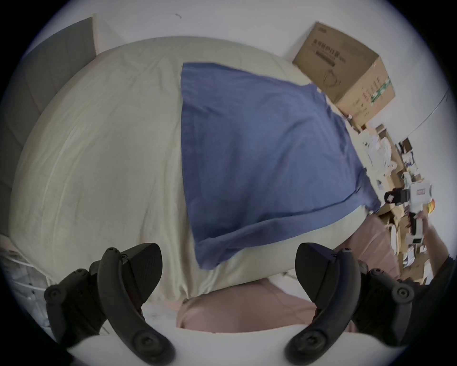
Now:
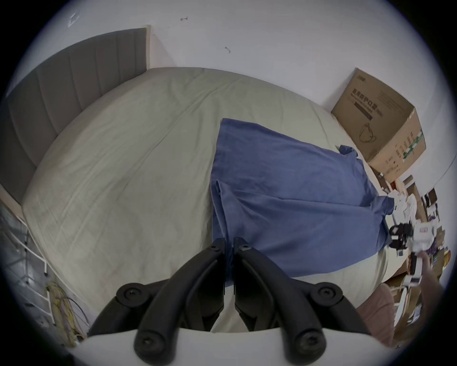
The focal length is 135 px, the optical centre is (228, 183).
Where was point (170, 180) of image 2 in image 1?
[139, 124]
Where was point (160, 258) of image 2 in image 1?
[142, 198]
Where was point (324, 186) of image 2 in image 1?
[293, 113]
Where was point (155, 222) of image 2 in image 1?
[130, 164]
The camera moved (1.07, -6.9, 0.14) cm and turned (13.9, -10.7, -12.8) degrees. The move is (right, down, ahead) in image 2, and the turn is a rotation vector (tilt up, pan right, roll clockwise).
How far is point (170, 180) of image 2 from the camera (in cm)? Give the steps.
Match in image 1: (139, 124)
Lens distortion: too large to triangulate
Estimated depth ≈ 21.9 cm
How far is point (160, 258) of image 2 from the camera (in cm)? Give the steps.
Match in image 1: (142, 198)
Lens distortion: too large to triangulate
Estimated depth ≈ 15.2 cm
